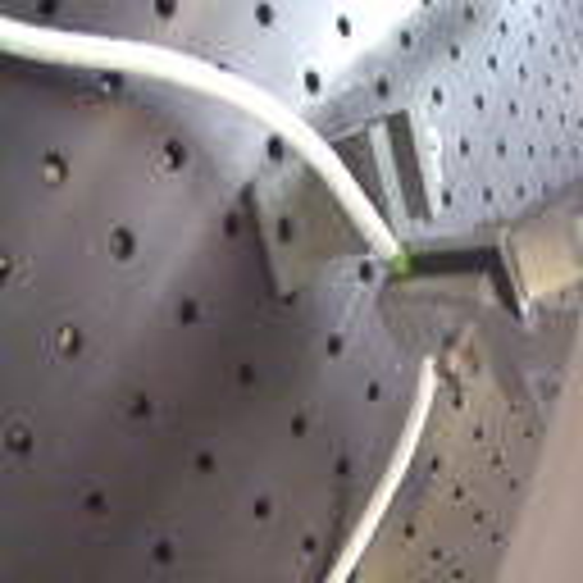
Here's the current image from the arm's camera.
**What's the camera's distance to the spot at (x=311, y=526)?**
The spot at (x=311, y=526) sits about 6.4 in away.

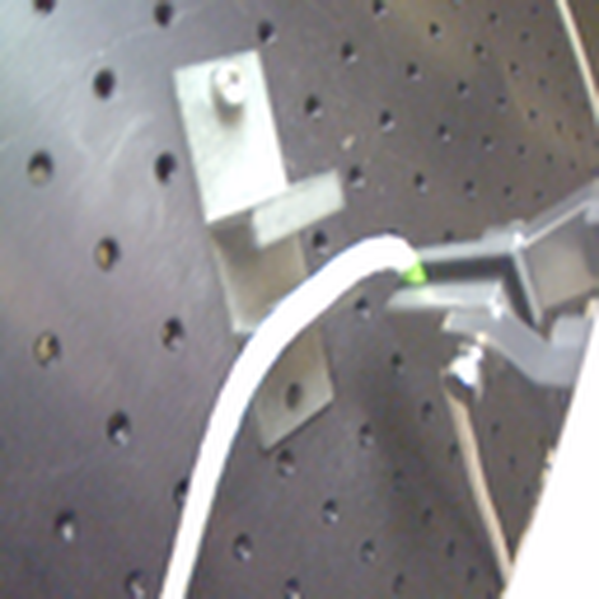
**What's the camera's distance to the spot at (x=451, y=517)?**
The spot at (x=451, y=517) sits about 8.0 in away.

